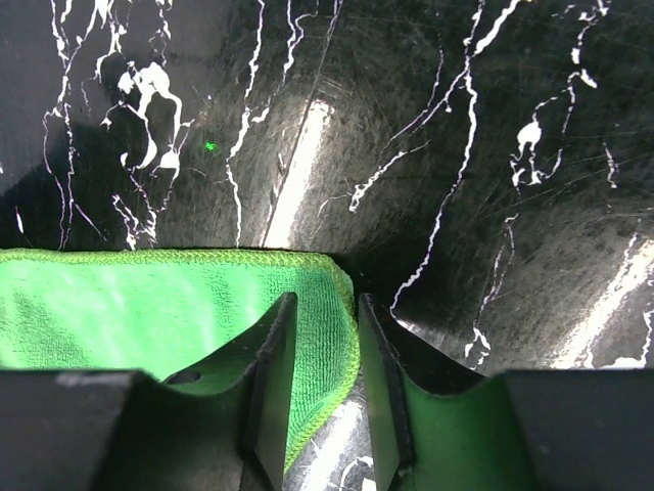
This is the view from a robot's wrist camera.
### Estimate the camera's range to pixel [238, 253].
6.4 in

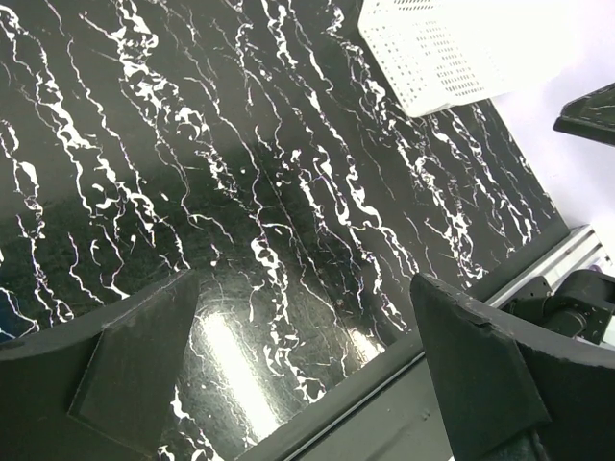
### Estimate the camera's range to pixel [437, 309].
4.8 in

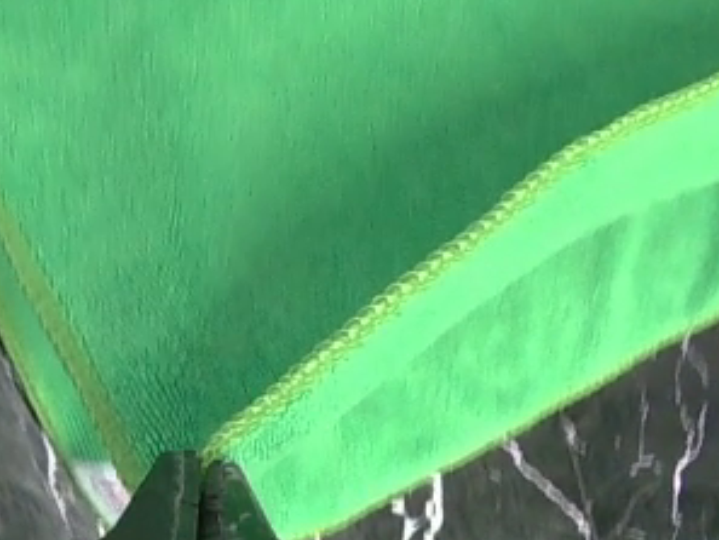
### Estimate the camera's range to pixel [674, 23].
11.0 in

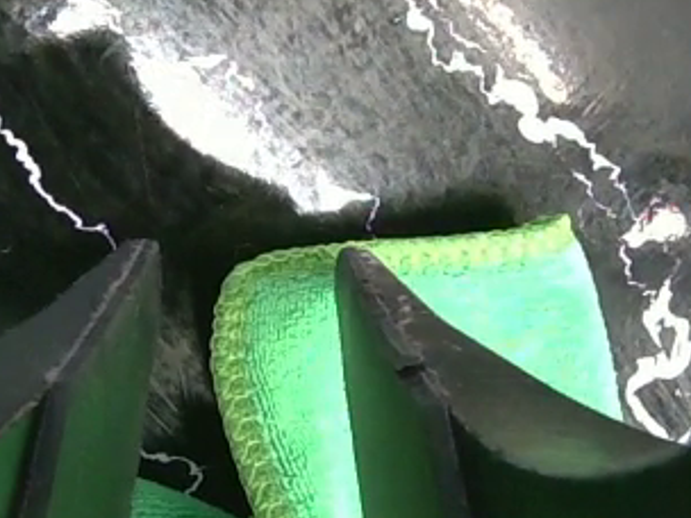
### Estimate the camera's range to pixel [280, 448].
6.0 in

